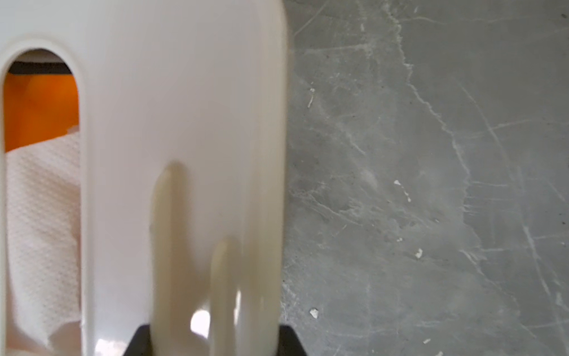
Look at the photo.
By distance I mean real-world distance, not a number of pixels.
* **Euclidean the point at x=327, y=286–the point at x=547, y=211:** 10.4 cm
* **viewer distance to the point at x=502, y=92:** 19.0 cm
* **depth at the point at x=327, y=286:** 21.1 cm
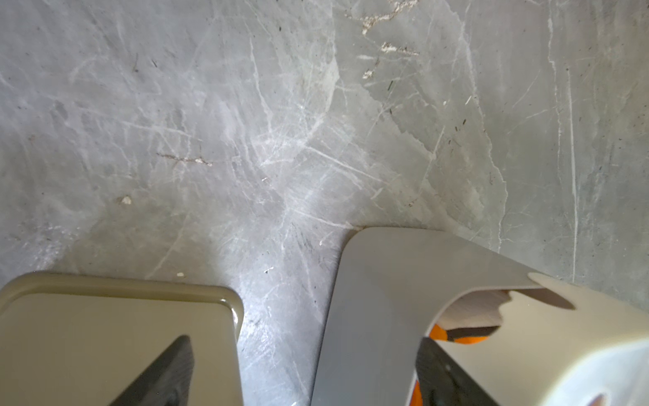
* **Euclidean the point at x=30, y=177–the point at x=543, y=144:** 37.4 cm
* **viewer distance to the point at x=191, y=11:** 13.2 cm
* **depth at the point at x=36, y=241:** 12.7 cm
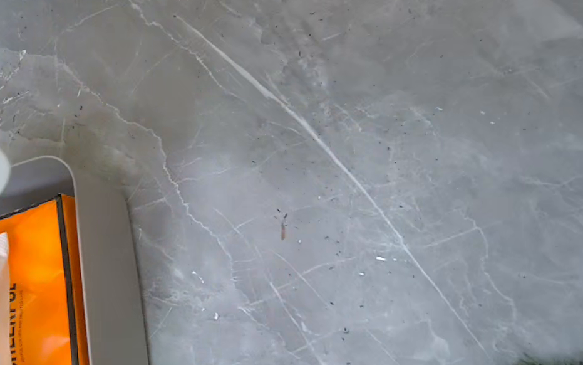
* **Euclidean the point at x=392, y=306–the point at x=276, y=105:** 16.8 cm
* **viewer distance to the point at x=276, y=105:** 35.8 cm
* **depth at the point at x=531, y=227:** 32.8 cm
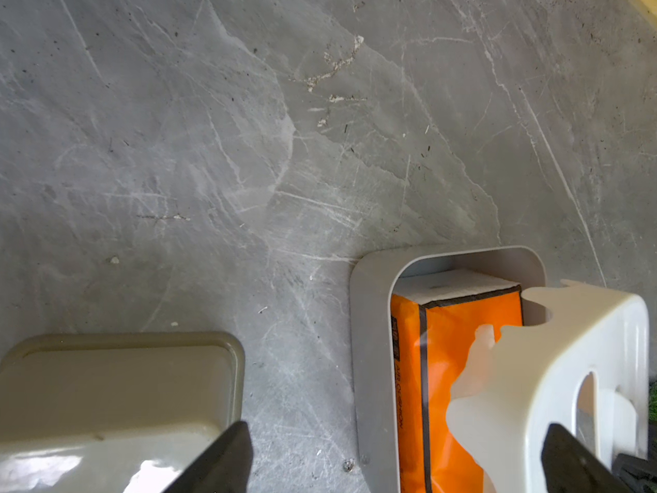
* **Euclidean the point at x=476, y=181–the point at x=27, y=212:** 31.4 cm
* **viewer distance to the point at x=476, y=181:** 30.1 cm
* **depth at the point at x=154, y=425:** 15.8 cm
